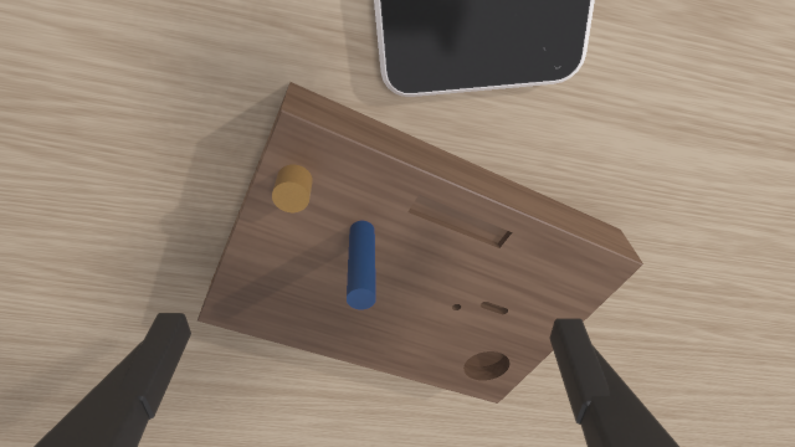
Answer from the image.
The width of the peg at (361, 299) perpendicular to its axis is 1 cm.
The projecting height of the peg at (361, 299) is 4 cm.
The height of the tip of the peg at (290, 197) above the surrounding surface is 1 cm.
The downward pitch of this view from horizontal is 53°.
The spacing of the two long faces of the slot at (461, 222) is 1 cm.
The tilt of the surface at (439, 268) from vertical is 90°.
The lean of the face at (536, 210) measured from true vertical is 0°.
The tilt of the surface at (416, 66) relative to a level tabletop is 0°.
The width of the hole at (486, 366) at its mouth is 2 cm.
